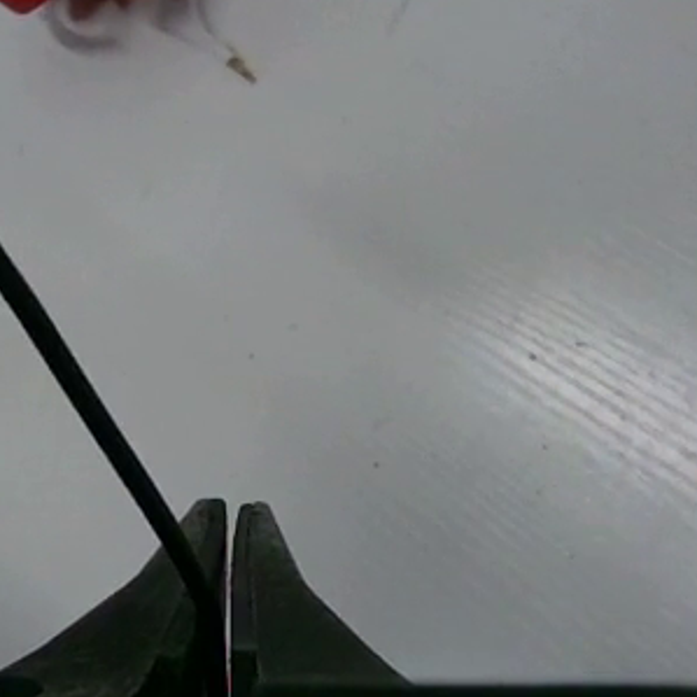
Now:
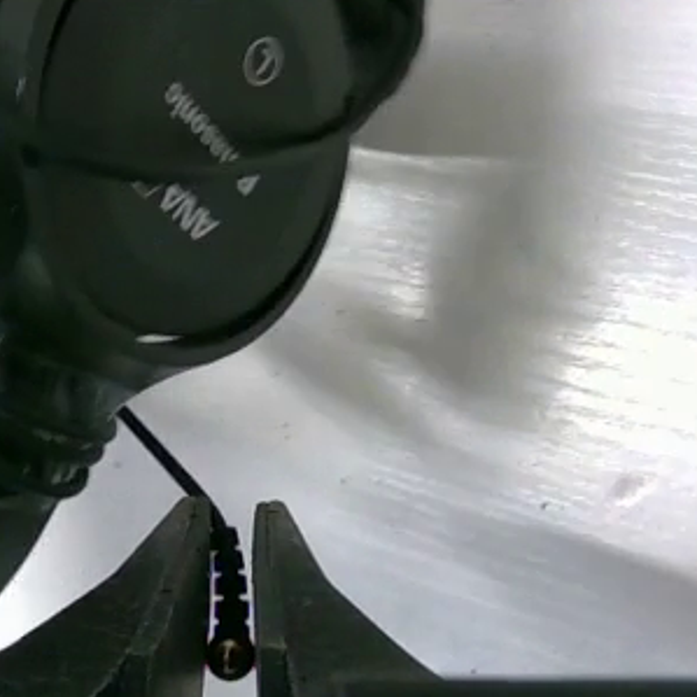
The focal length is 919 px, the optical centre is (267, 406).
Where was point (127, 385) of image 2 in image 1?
moved
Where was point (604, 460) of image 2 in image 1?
out of view
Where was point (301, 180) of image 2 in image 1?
moved
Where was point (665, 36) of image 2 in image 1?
out of view
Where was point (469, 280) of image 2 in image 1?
out of view
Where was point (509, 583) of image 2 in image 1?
out of view
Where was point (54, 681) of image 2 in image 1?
on the gripper
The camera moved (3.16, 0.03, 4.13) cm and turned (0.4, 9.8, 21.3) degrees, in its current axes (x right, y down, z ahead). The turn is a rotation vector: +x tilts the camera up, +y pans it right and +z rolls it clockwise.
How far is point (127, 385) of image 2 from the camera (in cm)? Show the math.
Match in image 1: it moved, so can't triangulate
Depth ≈ 14.9 cm
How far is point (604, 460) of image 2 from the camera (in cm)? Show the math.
Match in image 1: out of view, so can't triangulate
Depth ≈ 18.4 cm
